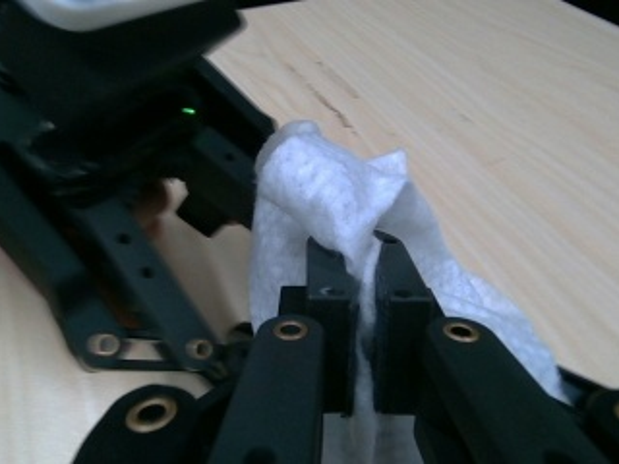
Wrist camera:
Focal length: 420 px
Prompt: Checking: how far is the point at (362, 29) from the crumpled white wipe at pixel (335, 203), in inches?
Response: 13.2

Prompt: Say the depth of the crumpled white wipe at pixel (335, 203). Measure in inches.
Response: 3.6

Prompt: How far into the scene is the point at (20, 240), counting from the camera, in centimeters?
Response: 9.3

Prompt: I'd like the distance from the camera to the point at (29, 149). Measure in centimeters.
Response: 9.7

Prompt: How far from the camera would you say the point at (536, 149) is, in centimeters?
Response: 27.2

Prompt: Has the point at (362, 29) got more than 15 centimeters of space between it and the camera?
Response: Yes

